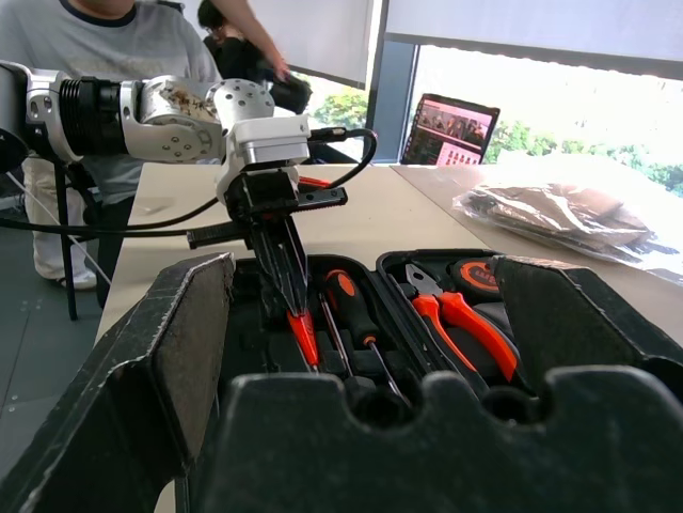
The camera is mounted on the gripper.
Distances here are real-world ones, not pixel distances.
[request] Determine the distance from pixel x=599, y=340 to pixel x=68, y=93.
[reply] Around 35.8 centimeters, point to point.
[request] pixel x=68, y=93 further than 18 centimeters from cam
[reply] Yep
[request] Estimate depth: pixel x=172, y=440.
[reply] I'd estimate 6.4 centimeters.
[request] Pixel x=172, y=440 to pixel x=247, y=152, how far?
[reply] About 22.6 centimeters apart.
